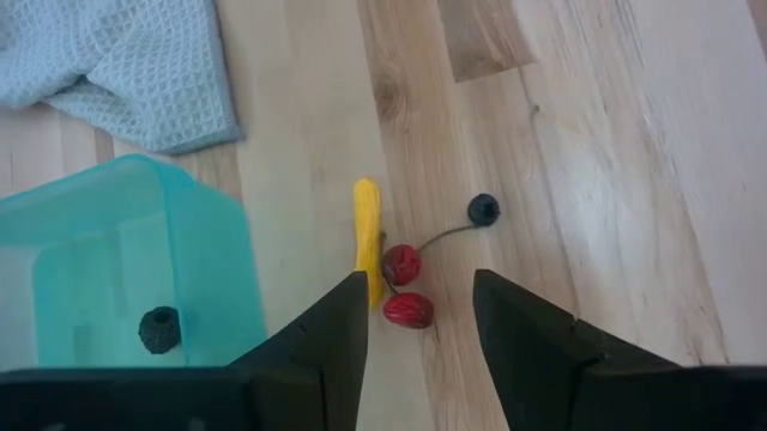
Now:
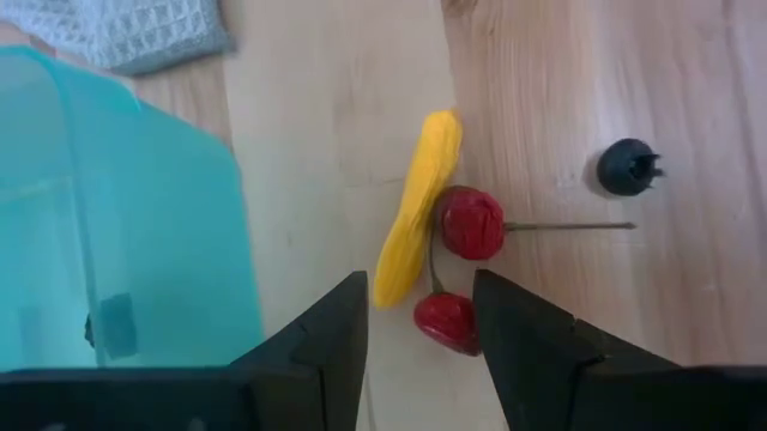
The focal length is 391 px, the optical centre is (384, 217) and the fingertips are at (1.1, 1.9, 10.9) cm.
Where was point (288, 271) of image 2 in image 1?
[282, 287]
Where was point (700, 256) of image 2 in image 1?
[530, 261]
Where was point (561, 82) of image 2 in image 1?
[448, 160]
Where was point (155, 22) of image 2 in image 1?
[191, 122]
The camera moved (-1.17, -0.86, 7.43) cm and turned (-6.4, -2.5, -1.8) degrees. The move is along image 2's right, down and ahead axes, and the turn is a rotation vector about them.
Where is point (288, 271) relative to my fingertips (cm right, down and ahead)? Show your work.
Same point in image 1: (282, 287)
Lens distortion: small
Corrected for the turn = (282, 287) rotated by (6.4, 2.5, 1.8) degrees = (300, 239)
Parallax in y = 239 - 271 = -32 px
Pixels from centre = 239 - 217 = 22 px
Depth = (focal length * move down - pixels from centre * move ahead) / parallax = (391 * (-0.86) - 22 * 7.43) / (-32) = (-336.26 - 163.46) / (-32) = -499.72 / (-32) = 15.6 cm
Right of the camera = (x - centre x) * depth / focal length = (288 - 384) * 15.6 / 391 = -3.8 cm
Down from the camera = (y - centre y) * depth / focal length = (271 - 217) * 15.6 / 391 = 2.2 cm
Offset = (right, down, depth) - fingertips = (-3.8, 2.2, 15.6) - (1.1, 1.9, 10.9) = (-4.9, 0.3, 4.7) cm
Between the fingers? no
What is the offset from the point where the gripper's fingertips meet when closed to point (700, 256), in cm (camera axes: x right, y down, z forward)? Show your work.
Same point in image 1: (530, 261)
Lens distortion: small
Corrected for the turn = (530, 261) rotated by (6.4, 2.5, 1.8) degrees = (548, 222)
Parallax in x = 548 - 700 = -152 px
Pixels from centre = 548 - 384 = 164 px
Depth = (focal length * move right - pixels from centre * move ahead) / parallax = (391 * (-1.17) - 164 * 7.43) / (-152) = (-457.47 - 1218.52) / (-152) = -1675.99 / (-152) = 11.0 cm
Right of the camera = (x - centre x) * depth / focal length = (700 - 384) * 11.0 / 391 = 8.9 cm
Down from the camera = (y - centre y) * depth / focal length = (256 - 217) * 11.0 / 391 = 1.1 cm
Offset = (right, down, depth) - fingertips = (8.9, 1.1, 11.0) - (1.1, 1.9, 10.9) = (7.8, -0.8, 0.1) cm
Between the fingers? no
